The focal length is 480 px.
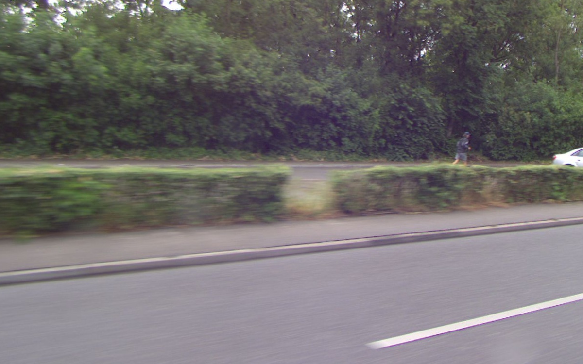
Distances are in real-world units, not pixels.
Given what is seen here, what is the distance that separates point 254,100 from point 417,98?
36.9 feet

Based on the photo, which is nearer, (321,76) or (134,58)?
(134,58)

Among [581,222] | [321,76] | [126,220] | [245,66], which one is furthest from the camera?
[321,76]

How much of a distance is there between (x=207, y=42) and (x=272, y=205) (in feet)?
52.6

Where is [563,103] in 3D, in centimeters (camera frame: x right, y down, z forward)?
(2039, -565, 3409)

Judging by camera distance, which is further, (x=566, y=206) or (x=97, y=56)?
(x=97, y=56)

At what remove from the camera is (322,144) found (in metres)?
29.1

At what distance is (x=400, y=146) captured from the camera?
31718 millimetres

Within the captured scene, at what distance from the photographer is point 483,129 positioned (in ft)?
127

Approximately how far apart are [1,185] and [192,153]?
60.0ft

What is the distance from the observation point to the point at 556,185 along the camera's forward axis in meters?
12.4

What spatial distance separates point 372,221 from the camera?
341 inches

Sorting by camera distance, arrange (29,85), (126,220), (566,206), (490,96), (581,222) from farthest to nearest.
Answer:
1. (490,96)
2. (29,85)
3. (566,206)
4. (581,222)
5. (126,220)

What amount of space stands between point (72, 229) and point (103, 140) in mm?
17340

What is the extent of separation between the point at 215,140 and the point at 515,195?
17994 mm

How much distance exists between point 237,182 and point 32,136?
17748 mm

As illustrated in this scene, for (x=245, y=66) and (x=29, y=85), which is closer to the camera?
(x=29, y=85)

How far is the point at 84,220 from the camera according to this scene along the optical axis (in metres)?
7.27

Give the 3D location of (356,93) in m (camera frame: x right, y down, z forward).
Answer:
(4.17, -5.39, 29.94)

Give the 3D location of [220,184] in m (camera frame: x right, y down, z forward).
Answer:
(-1.16, 0.04, 8.07)

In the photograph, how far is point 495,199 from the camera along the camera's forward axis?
11290 millimetres

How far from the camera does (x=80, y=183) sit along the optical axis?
23.5 feet

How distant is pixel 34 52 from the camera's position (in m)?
20.6
